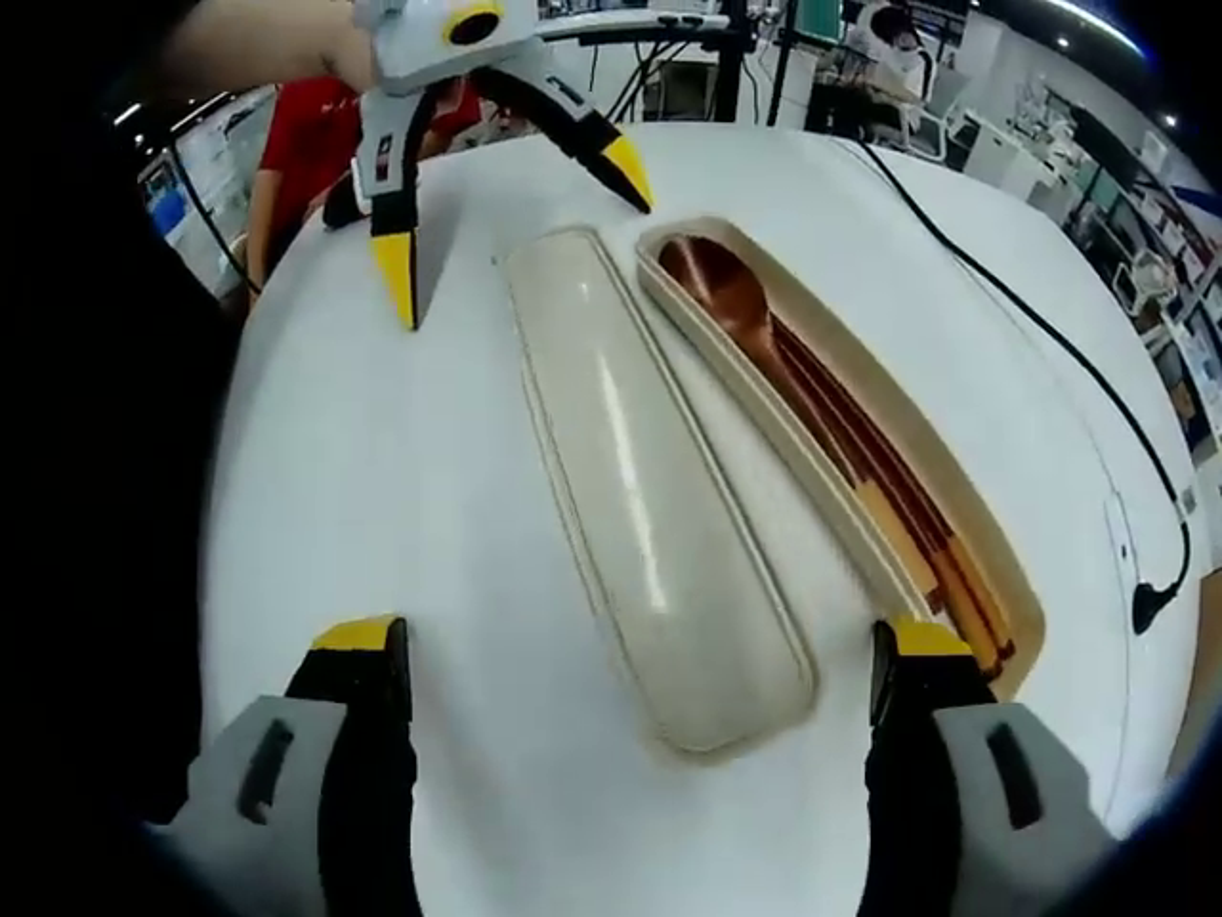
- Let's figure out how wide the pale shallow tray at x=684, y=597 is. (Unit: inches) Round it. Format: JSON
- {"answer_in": 2}
